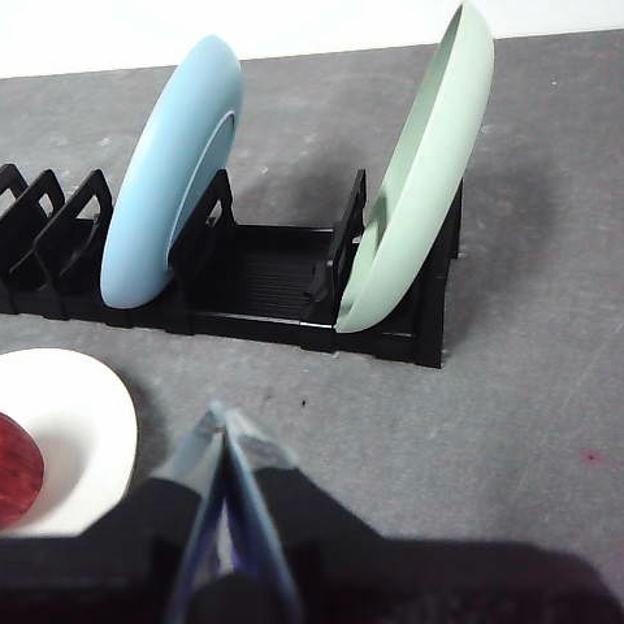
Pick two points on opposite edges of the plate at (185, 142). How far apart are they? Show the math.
Physical size ≈ 18.0 cm
Opposite edges: (109, 304), (230, 49)
Size in the image = √((230 - 109)² + (304 - 49)²) = 282 px
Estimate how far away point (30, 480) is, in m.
0.35
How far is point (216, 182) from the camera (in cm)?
45.1
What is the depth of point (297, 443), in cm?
35.9
